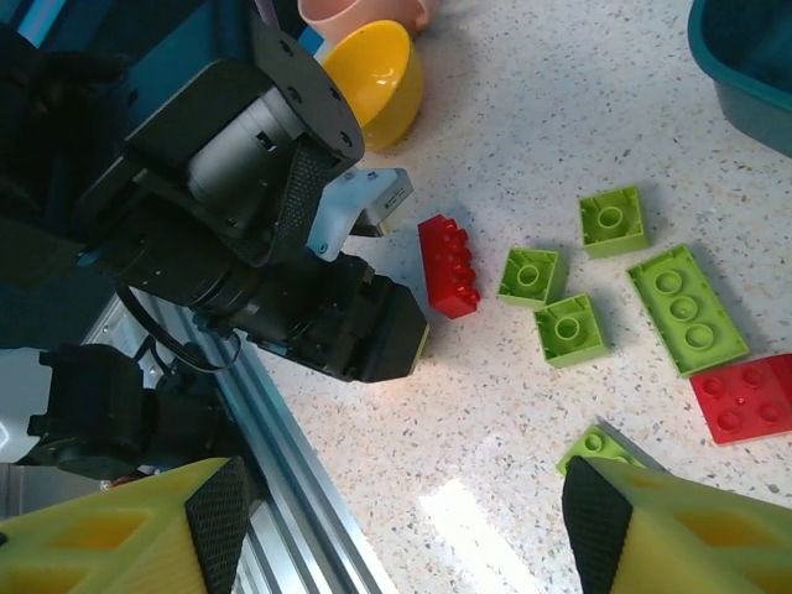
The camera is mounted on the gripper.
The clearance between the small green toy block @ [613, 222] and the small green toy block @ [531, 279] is 13mm.
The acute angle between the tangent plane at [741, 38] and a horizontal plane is 82 degrees.
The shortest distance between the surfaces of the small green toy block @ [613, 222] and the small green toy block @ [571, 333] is 23mm.
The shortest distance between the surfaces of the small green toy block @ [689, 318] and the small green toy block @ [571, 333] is 23mm.
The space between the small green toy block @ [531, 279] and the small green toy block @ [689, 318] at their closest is 34mm.
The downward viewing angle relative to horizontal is 49 degrees.
